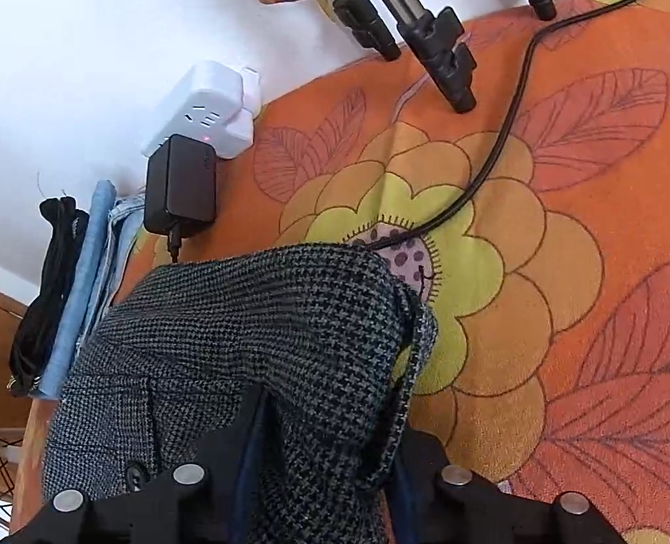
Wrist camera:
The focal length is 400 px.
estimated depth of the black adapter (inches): 10.4
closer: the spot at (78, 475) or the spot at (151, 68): spot at (78, 475)
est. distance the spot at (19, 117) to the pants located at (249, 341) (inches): 18.6
